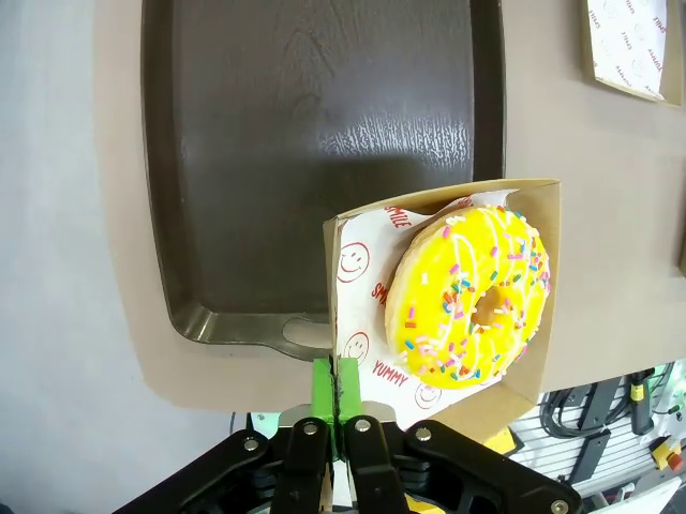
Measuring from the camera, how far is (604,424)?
1.980ft

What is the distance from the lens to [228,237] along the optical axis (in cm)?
32.7

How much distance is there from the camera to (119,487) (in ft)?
5.412

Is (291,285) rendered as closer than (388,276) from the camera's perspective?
No

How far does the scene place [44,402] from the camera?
1.460 meters

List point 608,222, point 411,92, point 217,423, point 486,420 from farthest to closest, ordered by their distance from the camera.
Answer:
point 217,423 > point 608,222 > point 411,92 > point 486,420

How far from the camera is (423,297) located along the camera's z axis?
0.487ft

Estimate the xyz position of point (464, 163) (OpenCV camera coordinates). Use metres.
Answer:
(0.102, -0.082, 0.306)

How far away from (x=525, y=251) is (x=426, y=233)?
53 mm

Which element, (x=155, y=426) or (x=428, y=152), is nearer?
(x=428, y=152)

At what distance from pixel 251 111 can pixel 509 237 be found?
0.225m

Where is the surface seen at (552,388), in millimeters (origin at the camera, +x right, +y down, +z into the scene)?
(247, 149, 394)

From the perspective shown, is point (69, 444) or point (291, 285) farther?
point (69, 444)

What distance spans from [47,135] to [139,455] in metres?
1.489

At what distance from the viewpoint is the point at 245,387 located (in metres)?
0.382

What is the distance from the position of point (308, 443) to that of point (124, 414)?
1.794 meters

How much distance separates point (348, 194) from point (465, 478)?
259 mm

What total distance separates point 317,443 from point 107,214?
1.083ft

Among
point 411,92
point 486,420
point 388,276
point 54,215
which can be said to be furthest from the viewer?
point 54,215

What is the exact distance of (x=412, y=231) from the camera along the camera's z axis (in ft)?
0.521

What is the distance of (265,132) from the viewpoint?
0.298 metres

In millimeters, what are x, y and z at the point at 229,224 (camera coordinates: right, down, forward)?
(-96, -32, 323)

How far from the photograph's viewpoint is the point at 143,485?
5.348 ft
